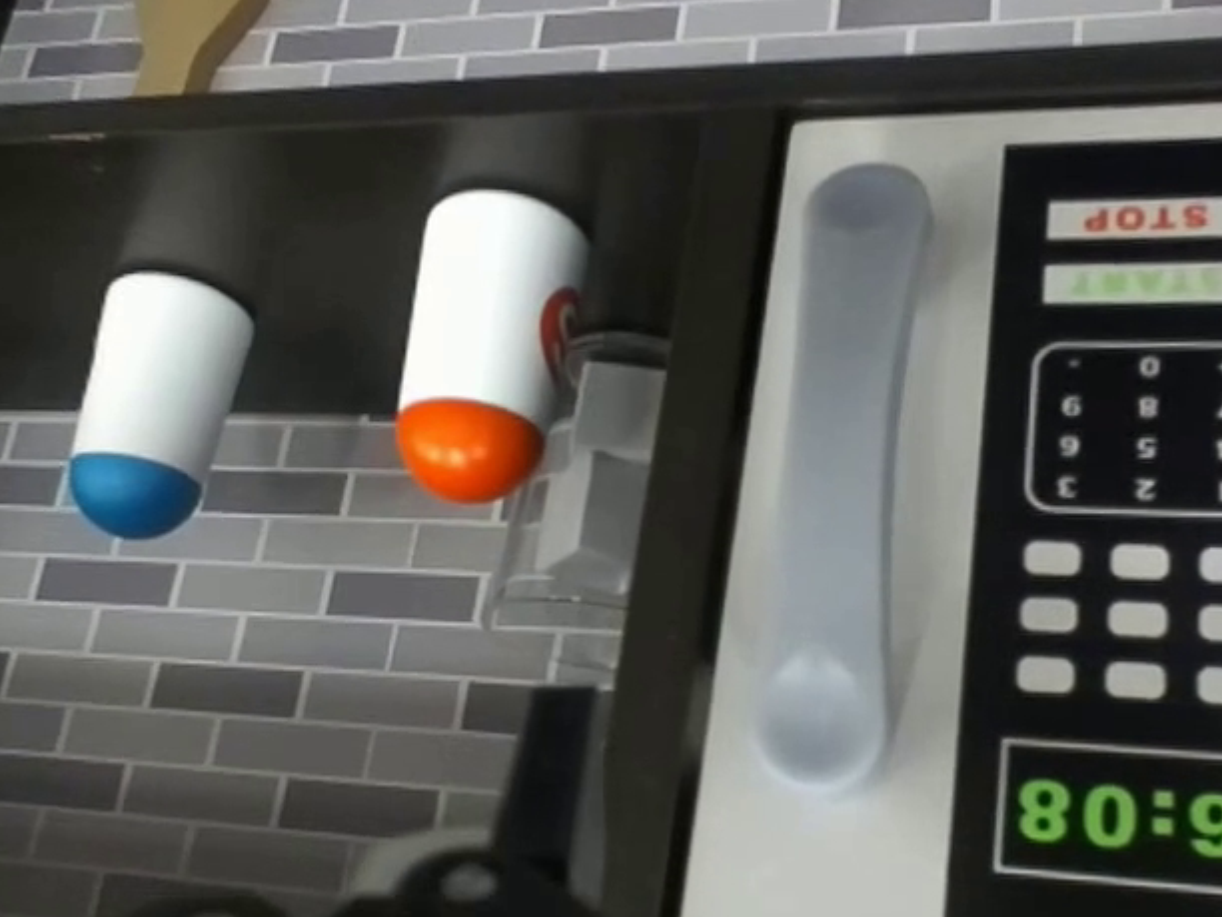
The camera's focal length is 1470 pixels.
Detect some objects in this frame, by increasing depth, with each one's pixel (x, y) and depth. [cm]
- white orange shaker: [500, 276]; 28.1 cm
- clear plastic container: [524, 596]; 33.3 cm

